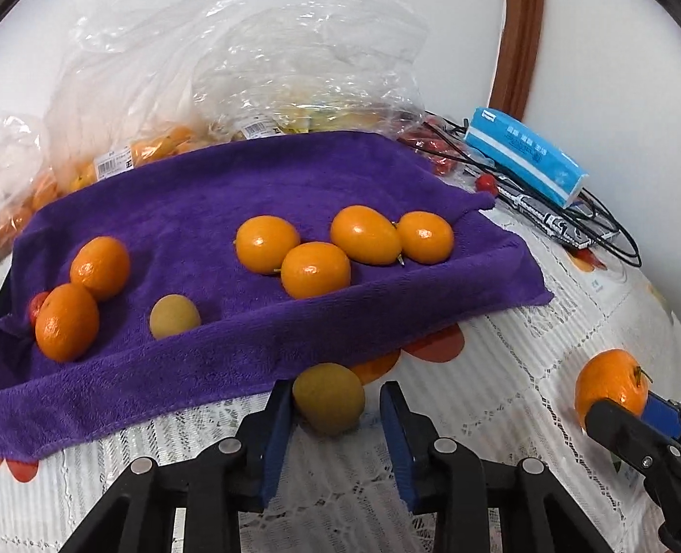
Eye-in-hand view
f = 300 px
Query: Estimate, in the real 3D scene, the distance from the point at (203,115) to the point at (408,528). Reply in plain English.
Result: Looks like 338 millimetres.
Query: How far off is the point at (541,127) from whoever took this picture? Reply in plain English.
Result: About 445 millimetres from the camera.
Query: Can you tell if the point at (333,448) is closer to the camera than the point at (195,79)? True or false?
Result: True
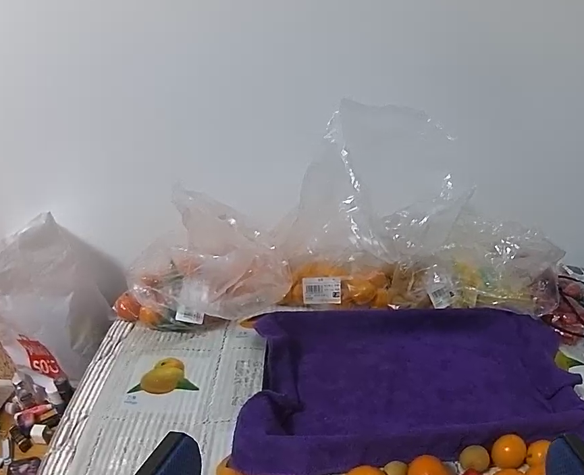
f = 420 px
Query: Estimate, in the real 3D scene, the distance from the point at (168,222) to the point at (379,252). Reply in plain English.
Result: Looks like 406 millimetres.
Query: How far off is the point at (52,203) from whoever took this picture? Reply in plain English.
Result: About 671 millimetres from the camera.
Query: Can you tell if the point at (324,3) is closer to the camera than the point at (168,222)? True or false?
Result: True
